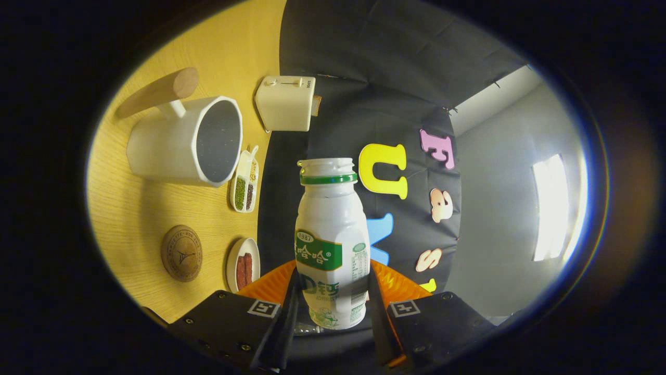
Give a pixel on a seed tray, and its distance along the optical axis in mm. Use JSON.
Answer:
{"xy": [244, 182], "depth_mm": 428}

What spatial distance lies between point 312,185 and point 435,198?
44.12 inches

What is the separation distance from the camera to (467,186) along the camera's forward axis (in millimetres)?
2096

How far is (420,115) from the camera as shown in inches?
46.31

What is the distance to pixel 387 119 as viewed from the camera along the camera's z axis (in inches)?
41.20

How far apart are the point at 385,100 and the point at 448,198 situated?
37.80 inches

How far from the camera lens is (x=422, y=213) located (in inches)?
37.74

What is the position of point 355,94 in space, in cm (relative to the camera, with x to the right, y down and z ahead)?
(13.0, -82.0, 101.9)

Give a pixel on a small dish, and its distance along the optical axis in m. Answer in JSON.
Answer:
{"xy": [243, 271], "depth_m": 0.323}

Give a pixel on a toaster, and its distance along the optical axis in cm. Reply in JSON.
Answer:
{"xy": [285, 103], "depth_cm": 52.6}

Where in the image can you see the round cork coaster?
(181,253)

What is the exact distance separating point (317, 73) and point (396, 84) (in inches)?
25.68

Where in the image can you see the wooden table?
(156,234)

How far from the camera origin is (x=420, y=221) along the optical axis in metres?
0.946

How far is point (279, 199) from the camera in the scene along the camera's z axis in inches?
30.14

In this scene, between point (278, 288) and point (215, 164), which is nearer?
point (278, 288)

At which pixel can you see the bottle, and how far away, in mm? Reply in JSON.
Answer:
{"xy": [332, 245], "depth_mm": 93}

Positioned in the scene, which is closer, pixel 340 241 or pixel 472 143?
pixel 340 241

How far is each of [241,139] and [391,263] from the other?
0.972 m

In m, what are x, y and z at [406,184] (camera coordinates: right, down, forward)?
(0.411, -0.065, 0.964)

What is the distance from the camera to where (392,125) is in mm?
1043

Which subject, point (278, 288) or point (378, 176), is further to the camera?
point (378, 176)

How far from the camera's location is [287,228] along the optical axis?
2.481ft
